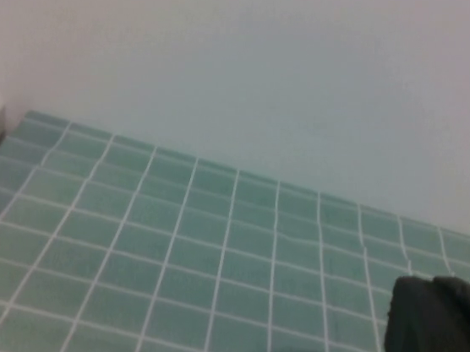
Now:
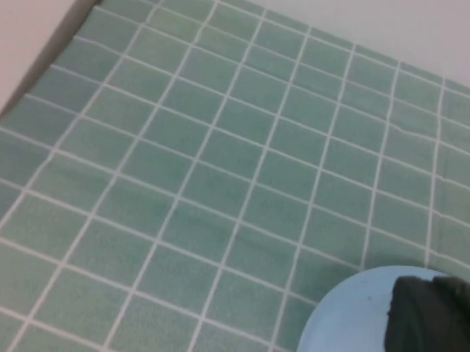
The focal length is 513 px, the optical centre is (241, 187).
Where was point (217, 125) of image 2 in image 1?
[115, 248]
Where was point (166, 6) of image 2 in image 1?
[61, 149]
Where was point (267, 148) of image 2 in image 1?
[166, 264]
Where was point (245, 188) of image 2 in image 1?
[146, 304]
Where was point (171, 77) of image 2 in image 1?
[66, 209]
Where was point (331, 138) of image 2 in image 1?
[226, 250]
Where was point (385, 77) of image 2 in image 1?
[268, 195]
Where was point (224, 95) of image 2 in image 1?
[120, 221]
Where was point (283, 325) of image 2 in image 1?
out of view
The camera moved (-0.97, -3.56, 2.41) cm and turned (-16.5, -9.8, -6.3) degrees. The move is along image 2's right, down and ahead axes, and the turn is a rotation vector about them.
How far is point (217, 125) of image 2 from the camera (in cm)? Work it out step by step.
Match in image 1: (115, 248)
Lens distortion: small
Without the rotation = (115, 248) rotated by (16.5, 9.8, 6.3) degrees = (207, 90)
Disparity in y = 90 - 125 = -35 px
Pixels from centre = 90 - 187 = -97 px
Depth = (focal length * move down - pixels from centre * move ahead) / disparity = (513 * (-3.56) - (-97) * 2.41) / (-35) = (-1826.28 - (-233.77)) / (-35) = -1592.51 / (-35) = 45.5 cm
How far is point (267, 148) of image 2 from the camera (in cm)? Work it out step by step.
Match in image 1: (166, 264)
Lens distortion: small
Without the rotation = (166, 264) rotated by (16.5, 9.8, 6.3) degrees = (255, 111)
Disparity in y = 111 - 148 = -37 px
Pixels from centre = 111 - 187 = -76 px
Depth = (focal length * move down - pixels from centre * move ahead) / disparity = (513 * (-3.56) - (-76) * 2.41) / (-37) = (-1826.28 - (-183.16)) / (-37) = -1643.12 / (-37) = 44.4 cm
